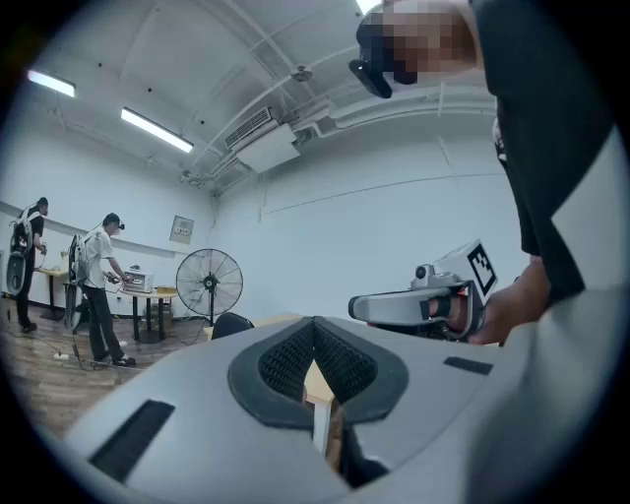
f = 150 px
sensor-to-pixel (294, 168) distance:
2.25 m
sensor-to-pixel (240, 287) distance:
1.68 m
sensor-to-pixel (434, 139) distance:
1.27 m
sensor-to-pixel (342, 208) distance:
1.71 m
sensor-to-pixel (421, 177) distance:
1.31 m
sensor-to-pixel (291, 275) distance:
1.87 m
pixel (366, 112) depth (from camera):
1.28 m
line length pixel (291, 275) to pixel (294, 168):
1.68 m
